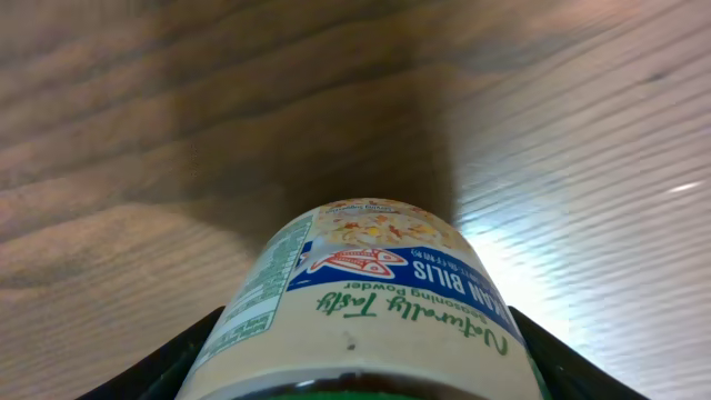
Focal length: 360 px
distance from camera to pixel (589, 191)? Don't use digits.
eleven centimetres
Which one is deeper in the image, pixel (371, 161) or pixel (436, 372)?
pixel (371, 161)
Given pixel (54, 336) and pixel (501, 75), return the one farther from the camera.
pixel (54, 336)
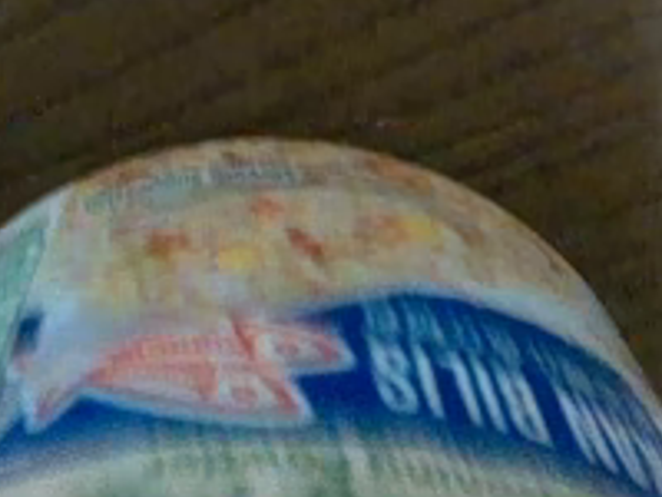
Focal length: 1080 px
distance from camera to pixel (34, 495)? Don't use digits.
six centimetres
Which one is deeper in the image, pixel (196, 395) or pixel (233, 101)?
pixel (233, 101)
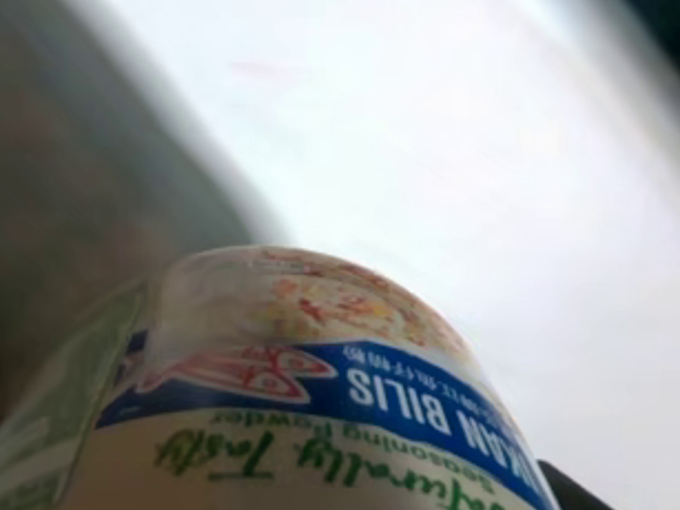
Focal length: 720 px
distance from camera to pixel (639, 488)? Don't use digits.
sixty-eight centimetres
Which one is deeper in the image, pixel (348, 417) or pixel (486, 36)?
pixel (486, 36)
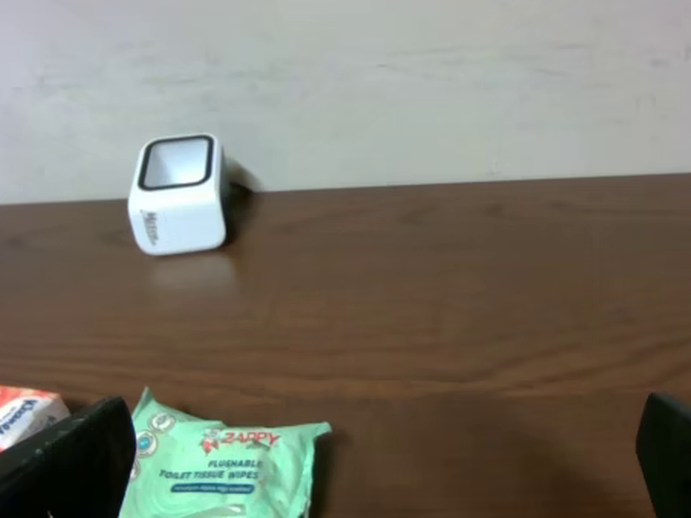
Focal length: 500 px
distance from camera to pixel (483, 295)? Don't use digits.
thirty-nine centimetres
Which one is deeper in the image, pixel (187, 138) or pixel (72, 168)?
pixel (72, 168)
